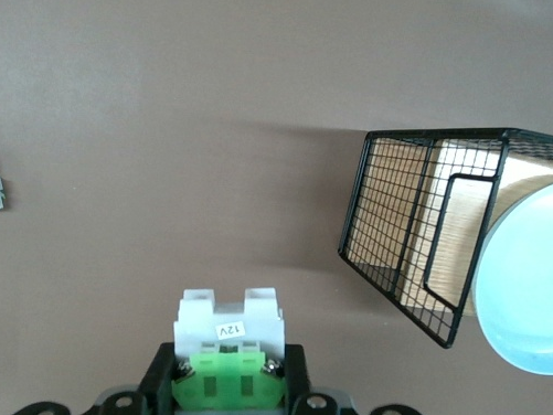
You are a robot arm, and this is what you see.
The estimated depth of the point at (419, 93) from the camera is 20.5in.
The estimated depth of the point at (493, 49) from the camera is 20.7in.
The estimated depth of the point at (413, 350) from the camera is 22.8in.
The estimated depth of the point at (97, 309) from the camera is 20.1in.
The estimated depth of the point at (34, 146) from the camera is 18.5in.
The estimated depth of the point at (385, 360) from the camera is 22.7in.
